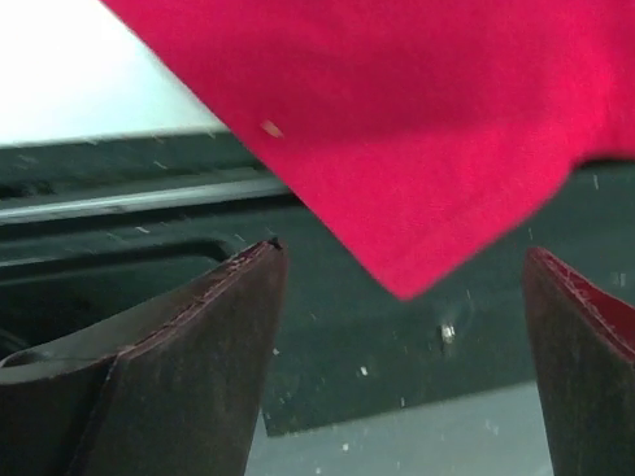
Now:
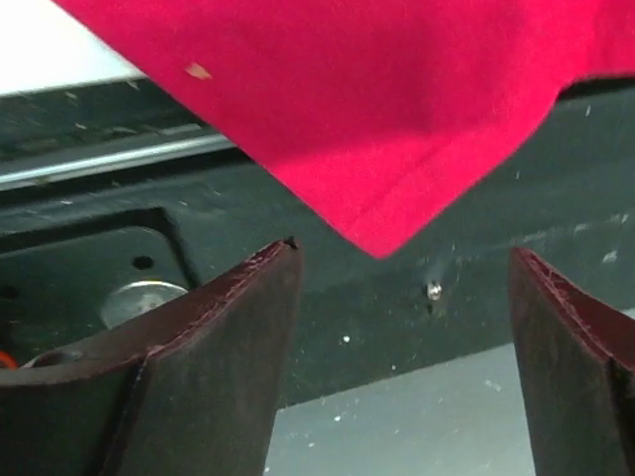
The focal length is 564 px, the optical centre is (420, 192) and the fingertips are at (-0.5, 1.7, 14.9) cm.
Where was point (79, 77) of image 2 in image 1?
[161, 121]
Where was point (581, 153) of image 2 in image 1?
[588, 219]
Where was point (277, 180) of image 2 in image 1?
[322, 224]
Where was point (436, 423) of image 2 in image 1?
[437, 459]
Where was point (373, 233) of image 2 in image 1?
[400, 277]
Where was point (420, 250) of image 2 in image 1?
[438, 296]
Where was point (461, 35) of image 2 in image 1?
[494, 114]
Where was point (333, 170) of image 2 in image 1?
[371, 217]
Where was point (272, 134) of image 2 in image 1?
[322, 183]
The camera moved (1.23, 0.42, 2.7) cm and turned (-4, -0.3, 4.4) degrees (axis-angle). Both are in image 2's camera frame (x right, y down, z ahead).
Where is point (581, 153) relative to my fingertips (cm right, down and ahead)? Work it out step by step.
Match in image 1: (588, 219)
Lens distortion: small
With the camera's turn undone = (588, 219) rotated by (4, 0.3, -4.4) degrees = (591, 167)
Parallax in y = 167 - 153 = 14 px
Pixels from centre = 167 - 192 = -25 px
Depth = (focal length * move down - pixels from centre * move ahead) / parallax = (564 * 0.42 - (-25) * 2.7) / 14 = (236.88 - (-67.5)) / 14 = 304.38 / 14 = 21.7 cm
Right of the camera = (x - centre x) * depth / focal length = (581 - 420) * 21.7 / 564 = 6.2 cm
Down from the camera = (y - centre y) * depth / focal length = (153 - 192) * 21.7 / 564 = -1.5 cm
From the fingertips = (right, down, depth) - fingertips = (6.2, -1.5, 21.7) - (-0.5, 1.7, 14.9) = (6.7, -3.2, 6.8) cm
Between the fingers? no
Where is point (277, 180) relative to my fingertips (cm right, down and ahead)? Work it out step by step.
Match in image 1: (322, 224)
Lens distortion: small
With the camera's turn undone = (322, 224) rotated by (4, 0.3, -4.4) degrees = (326, 192)
Parallax in x = 326 - 277 = 49 px
Pixels from centre = 326 - 420 = -94 px
Depth = (focal length * move right - pixels from centre * move ahead) / parallax = (564 * 1.23 - (-94) * 2.7) / 49 = (693.72 - (-253.8)) / 49 = 947.52 / 49 = 19.3 cm
Right of the camera = (x - centre x) * depth / focal length = (277 - 420) * 19.3 / 564 = -4.9 cm
Down from the camera = (y - centre y) * depth / focal length = (180 - 192) * 19.3 / 564 = -0.4 cm
From the fingertips = (right, down, depth) - fingertips = (-4.9, -0.4, 19.3) - (-0.5, 1.7, 14.9) = (-4.4, -2.1, 4.4) cm
Between the fingers? no
